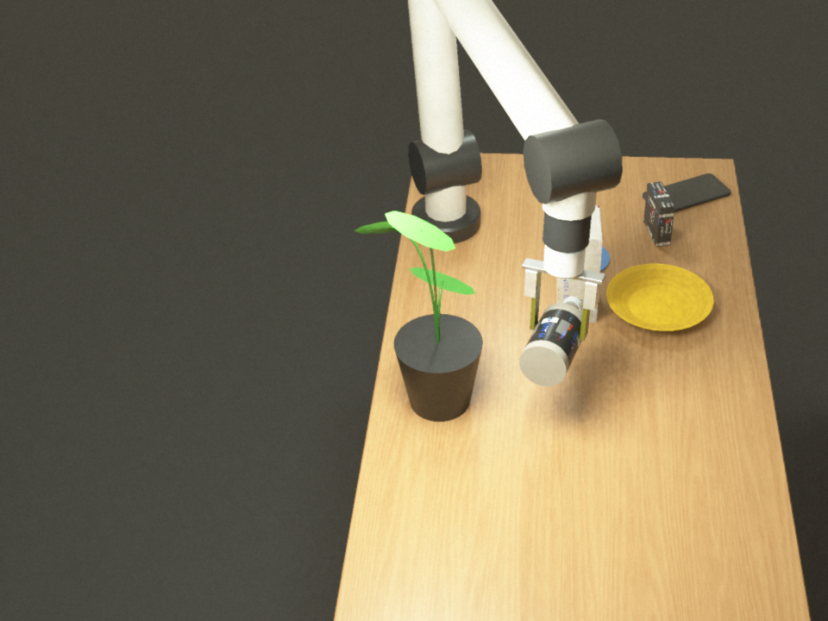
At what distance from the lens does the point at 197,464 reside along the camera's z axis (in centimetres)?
280.4

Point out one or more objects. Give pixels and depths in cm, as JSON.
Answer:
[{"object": "bottle", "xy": [553, 343], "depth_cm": 180.6}, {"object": "plate", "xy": [660, 297], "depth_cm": 213.1}]

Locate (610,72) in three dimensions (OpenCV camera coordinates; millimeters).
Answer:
(624, -758, 4044)

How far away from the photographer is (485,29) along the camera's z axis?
6.064 feet

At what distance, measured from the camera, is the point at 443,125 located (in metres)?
2.153

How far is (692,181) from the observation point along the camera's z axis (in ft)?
7.801

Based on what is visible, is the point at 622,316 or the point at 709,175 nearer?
the point at 622,316

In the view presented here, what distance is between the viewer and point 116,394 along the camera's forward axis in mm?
2985

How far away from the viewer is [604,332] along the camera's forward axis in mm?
2074

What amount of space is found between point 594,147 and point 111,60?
289.4cm

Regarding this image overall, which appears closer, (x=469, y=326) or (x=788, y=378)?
(x=469, y=326)

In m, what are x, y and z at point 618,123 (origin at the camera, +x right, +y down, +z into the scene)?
(0.613, -0.559, 3.809)

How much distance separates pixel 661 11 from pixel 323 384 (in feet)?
6.868

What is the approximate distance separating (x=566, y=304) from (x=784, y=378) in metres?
1.246

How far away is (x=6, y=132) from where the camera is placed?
3896mm

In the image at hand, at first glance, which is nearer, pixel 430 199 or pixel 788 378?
pixel 430 199

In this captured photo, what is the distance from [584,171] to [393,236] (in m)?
1.765

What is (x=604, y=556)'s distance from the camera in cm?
172.4
